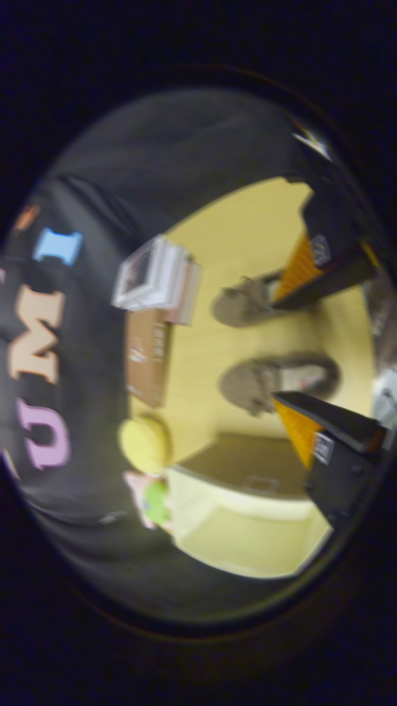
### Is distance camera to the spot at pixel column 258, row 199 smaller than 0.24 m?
no

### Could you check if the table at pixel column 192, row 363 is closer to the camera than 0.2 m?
no

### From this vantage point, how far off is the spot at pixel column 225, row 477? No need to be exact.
about 0.18 m

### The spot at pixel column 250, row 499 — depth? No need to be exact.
about 0.13 m

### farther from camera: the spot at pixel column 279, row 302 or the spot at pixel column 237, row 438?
the spot at pixel column 237, row 438

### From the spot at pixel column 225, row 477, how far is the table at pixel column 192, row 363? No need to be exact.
about 0.28 m

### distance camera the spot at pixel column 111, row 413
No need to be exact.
about 0.61 m

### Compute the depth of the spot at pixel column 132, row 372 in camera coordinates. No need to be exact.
about 0.51 m

